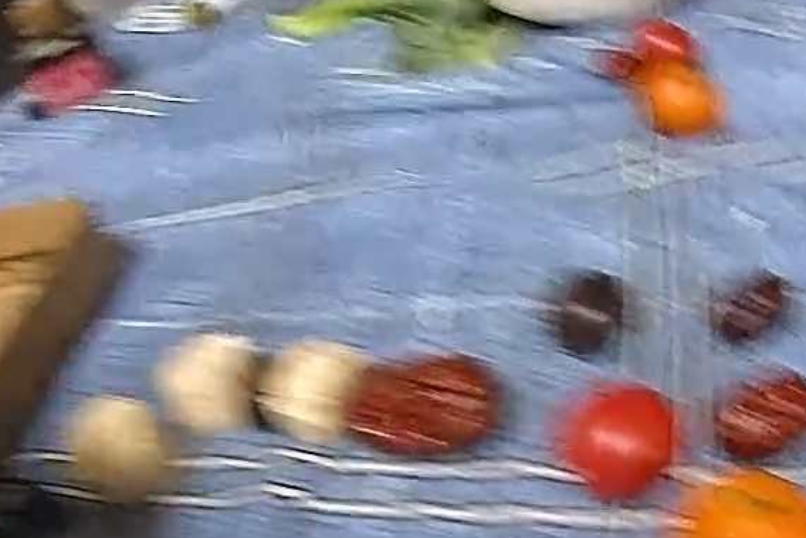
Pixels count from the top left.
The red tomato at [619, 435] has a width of 0.03 m.
